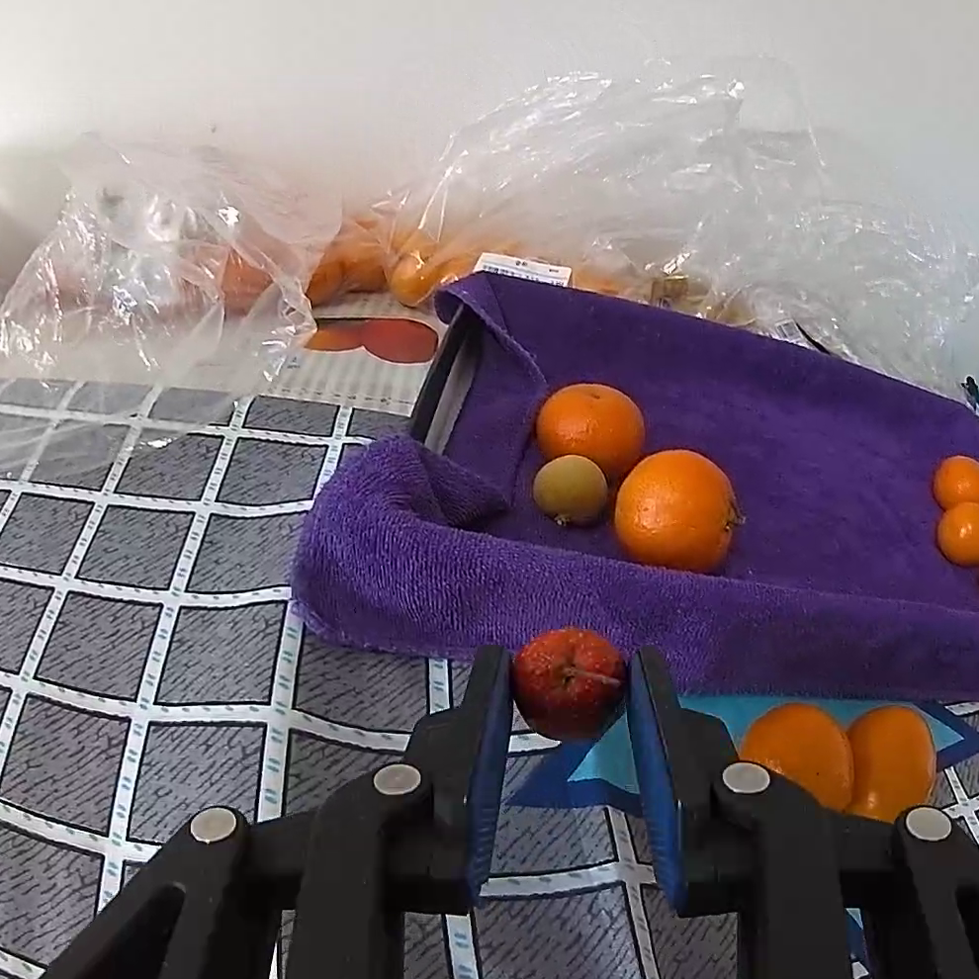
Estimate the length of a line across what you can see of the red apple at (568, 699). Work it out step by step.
True size ≈ 2.2 cm
Edges: (568, 628), (568, 740)
Size in the image = 740 − 628 = 112 px
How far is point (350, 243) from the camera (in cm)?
33.5
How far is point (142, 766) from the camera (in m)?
0.113
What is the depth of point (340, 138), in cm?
35.3
